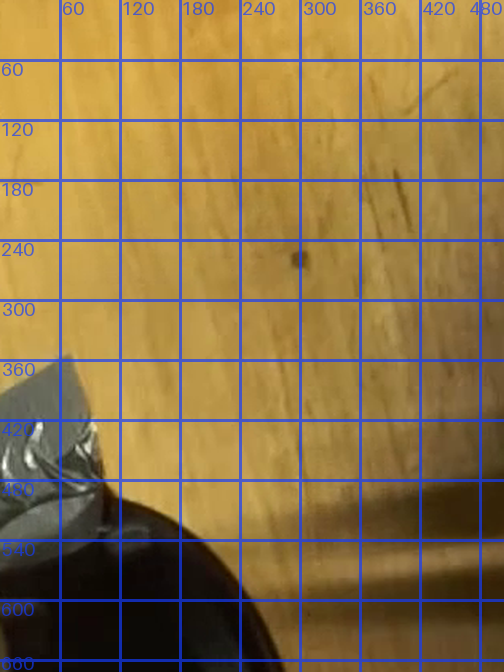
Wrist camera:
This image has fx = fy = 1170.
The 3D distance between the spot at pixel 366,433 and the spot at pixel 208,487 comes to 4.0 cm.
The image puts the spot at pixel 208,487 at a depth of 25.0 cm.
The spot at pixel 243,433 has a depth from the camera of 24.5 cm.
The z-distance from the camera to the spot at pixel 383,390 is 22.6 cm.
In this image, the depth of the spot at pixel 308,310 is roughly 23.6 cm.
